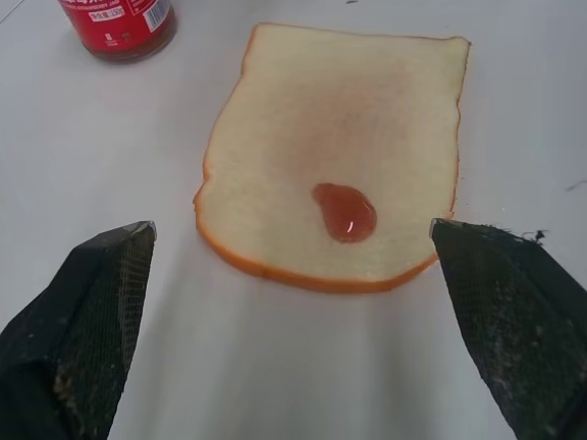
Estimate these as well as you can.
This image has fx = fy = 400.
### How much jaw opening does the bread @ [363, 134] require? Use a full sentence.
The real width of the bread @ [363, 134] is roughly 10.4cm.

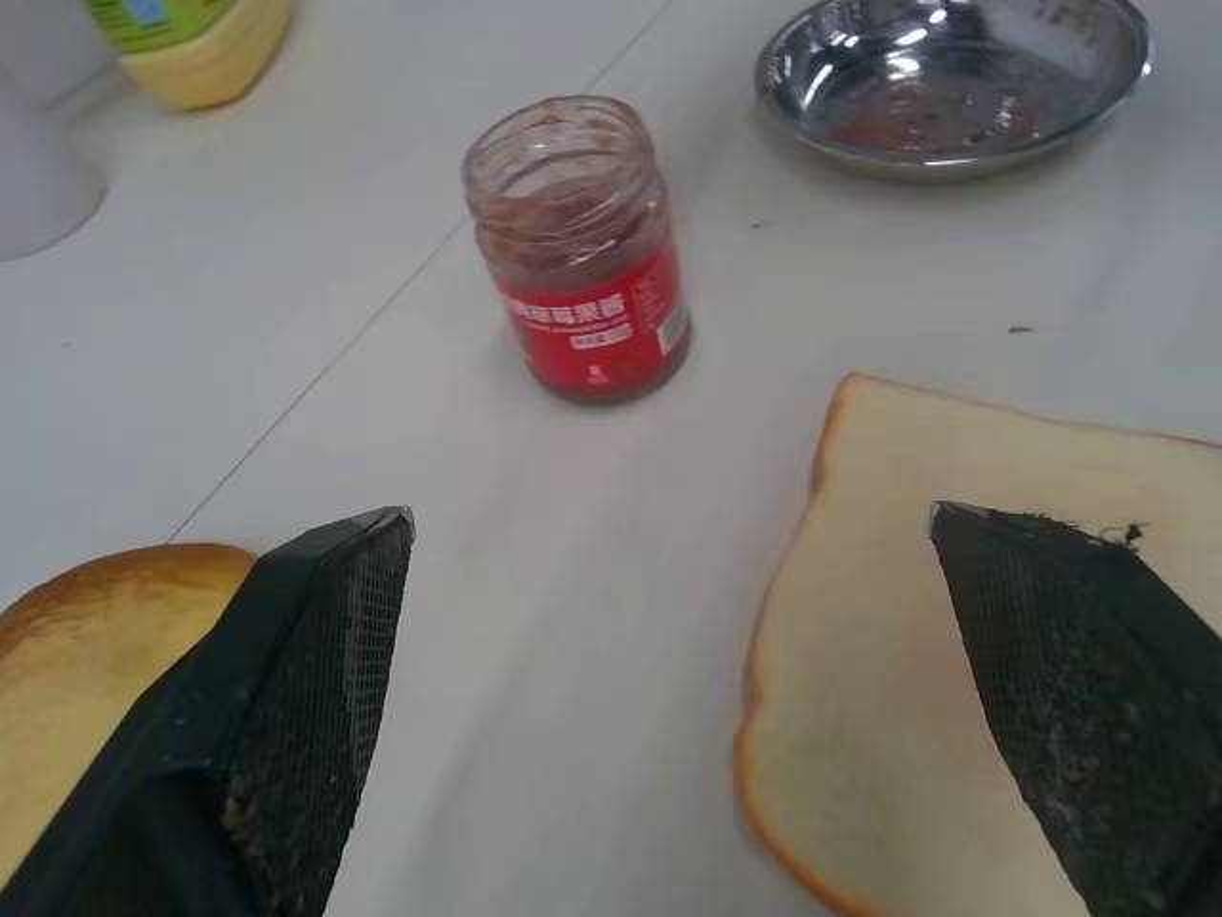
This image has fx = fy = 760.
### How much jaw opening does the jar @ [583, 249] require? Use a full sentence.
The real width of the jar @ [583, 249] is roughly 5.3cm.

